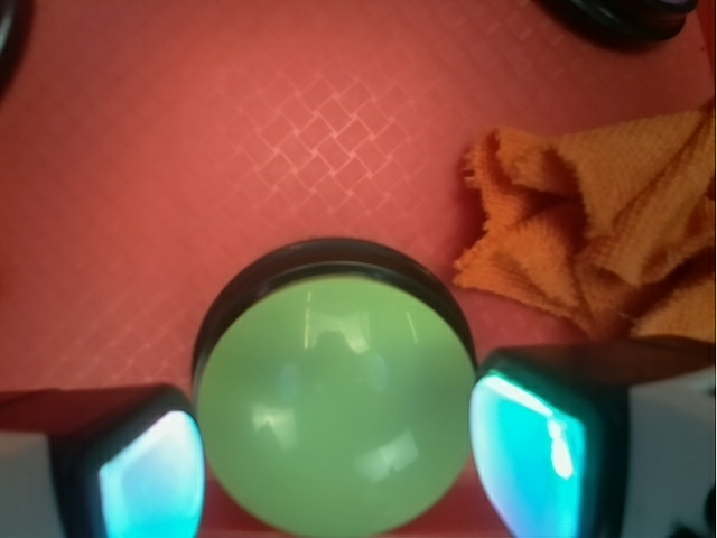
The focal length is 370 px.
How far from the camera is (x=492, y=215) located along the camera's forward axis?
9.9cm

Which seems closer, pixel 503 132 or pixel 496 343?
pixel 503 132

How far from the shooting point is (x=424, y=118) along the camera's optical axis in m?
0.113

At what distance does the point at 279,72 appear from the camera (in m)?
0.109

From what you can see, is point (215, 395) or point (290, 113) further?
point (290, 113)

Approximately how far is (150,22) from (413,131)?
0.286 ft

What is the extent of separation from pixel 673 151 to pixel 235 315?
0.119 meters

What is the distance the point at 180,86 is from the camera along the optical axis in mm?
108

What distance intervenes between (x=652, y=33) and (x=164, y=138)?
16.3cm

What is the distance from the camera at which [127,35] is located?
10.5cm

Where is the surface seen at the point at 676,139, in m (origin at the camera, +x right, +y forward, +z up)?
(0.087, 0.087, 0.035)

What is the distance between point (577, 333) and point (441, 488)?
7.3 centimetres

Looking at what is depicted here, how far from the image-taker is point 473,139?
115 millimetres

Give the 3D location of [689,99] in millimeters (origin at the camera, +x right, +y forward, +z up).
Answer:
(128, 119, 64)

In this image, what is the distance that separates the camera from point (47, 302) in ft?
0.373

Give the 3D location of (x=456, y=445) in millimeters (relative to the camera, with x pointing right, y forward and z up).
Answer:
(29, 92, -43)

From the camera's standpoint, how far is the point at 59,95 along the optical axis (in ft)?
0.349

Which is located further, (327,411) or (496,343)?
(496,343)

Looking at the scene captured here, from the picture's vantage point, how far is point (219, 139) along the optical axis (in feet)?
0.363

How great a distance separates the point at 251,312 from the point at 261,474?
1.61 inches

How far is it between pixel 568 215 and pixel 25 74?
0.563ft
